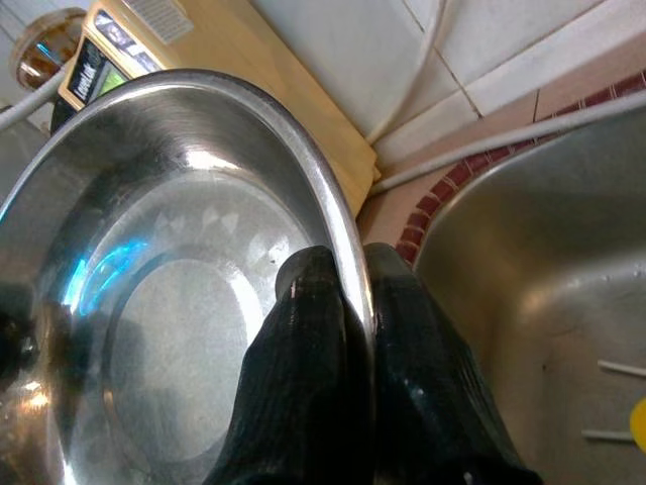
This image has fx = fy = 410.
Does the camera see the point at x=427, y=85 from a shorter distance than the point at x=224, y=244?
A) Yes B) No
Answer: B
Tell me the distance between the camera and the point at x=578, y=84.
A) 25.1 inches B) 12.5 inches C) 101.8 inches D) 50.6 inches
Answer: B
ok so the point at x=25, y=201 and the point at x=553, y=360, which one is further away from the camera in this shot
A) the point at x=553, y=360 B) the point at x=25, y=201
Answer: A
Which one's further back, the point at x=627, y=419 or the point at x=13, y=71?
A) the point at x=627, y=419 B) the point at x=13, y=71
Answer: B
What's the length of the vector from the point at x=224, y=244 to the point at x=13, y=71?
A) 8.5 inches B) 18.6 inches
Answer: B
